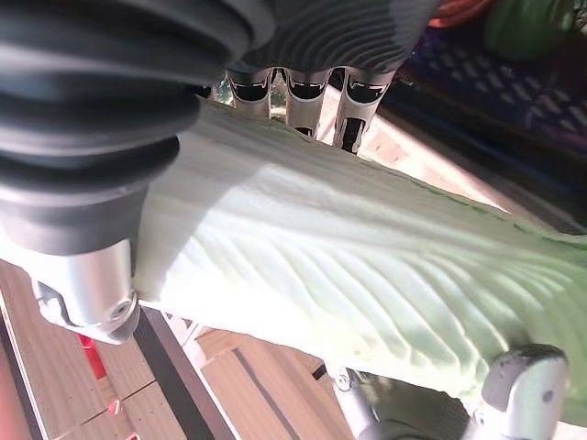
1. what depth is the spot at x=99, y=284 at
Give it in millimeters. No need to be exact. Format: JSON
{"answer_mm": 73}
2. How much distance separates the camera from the spot at x=314, y=67? Give it in millimeters. No need to be exact. Format: JSON
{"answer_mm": 80}
3. Judging from the image, how far is the spot at x=238, y=63 from the spot at x=314, y=67? Give it in millimeters. No need to be exact. Format: JSON
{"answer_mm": 28}
4. What's the distance to the spot at x=299, y=277 from the camera position? Give it in millimeters. No need to be exact. Format: JSON
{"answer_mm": 83}
5. How far does the camera sit from the spot at x=537, y=390? Give it in millimeters. No need to be exact. Format: JSON
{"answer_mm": 85}
6. What's the z-distance of the spot at x=238, y=63 from the camera? Give it in millimeters. No need to be exact. Format: JSON
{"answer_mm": 94}
